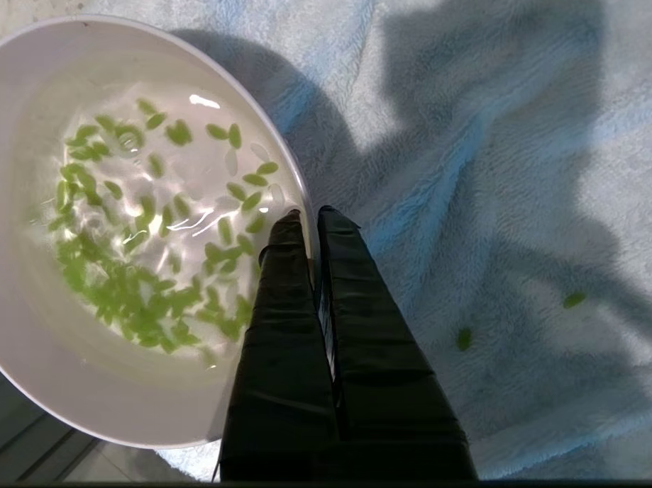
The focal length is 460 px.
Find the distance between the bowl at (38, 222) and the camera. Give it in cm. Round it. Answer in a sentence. The camera sees the bowl at (38, 222) at a depth of 15 centimeters.
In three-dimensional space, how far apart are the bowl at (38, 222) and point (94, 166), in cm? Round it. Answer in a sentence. Between the bowl at (38, 222) and point (94, 166), the distance is 3 centimeters.
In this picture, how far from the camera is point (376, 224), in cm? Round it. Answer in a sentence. The distance between the lens and point (376, 224) is 15 centimeters.
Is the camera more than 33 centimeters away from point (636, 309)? no
